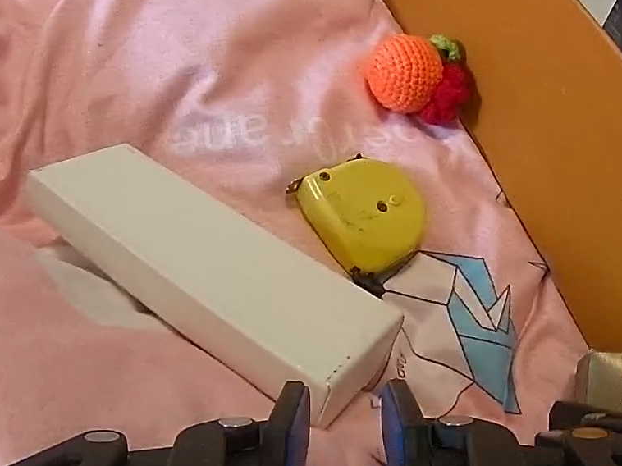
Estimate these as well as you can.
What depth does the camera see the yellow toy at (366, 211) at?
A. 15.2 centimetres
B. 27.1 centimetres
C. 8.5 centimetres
B.
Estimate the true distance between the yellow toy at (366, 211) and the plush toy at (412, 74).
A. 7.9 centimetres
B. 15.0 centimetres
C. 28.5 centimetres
A.
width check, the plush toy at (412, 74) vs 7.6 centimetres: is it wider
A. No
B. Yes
A.
